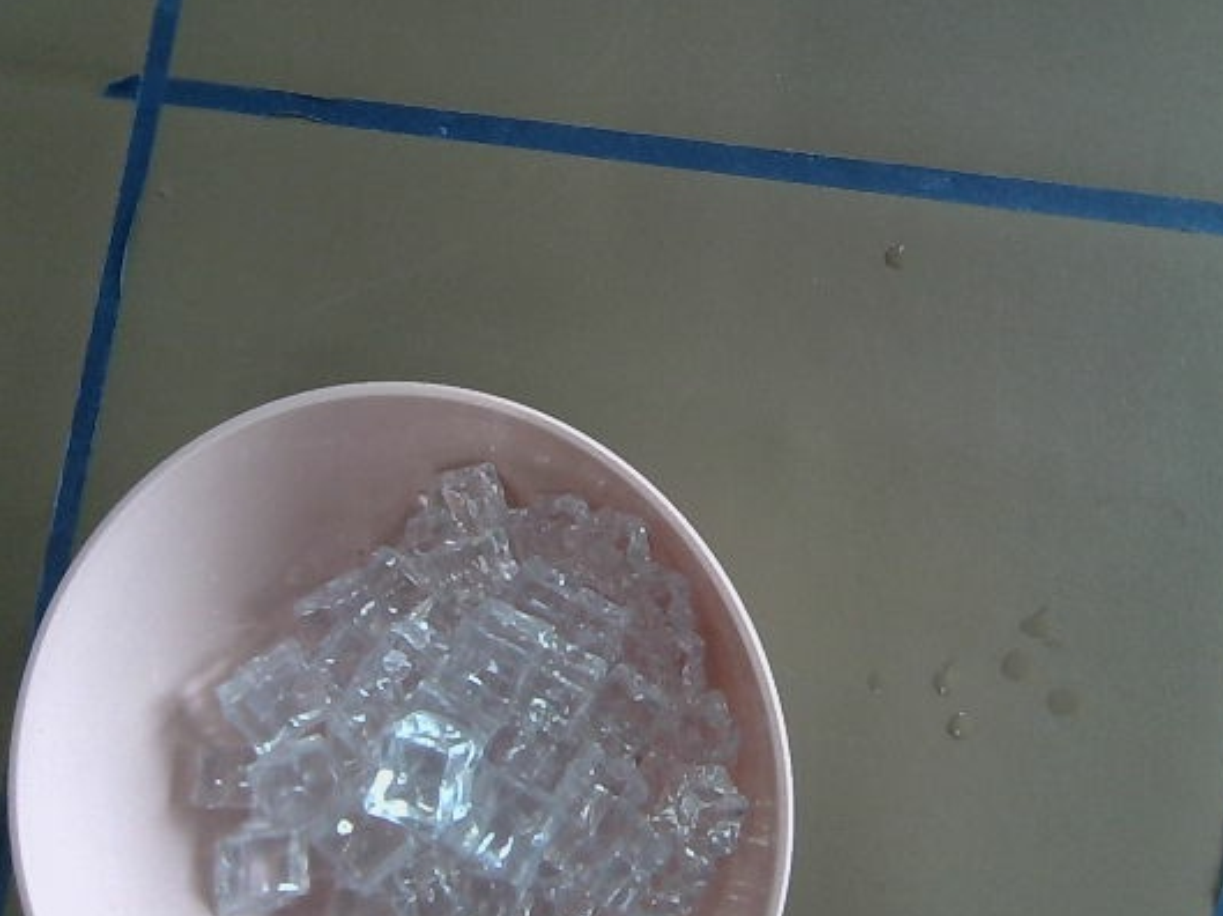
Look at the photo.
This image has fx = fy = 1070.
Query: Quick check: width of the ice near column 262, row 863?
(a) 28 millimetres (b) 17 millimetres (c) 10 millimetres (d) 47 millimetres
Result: (a) 28 millimetres
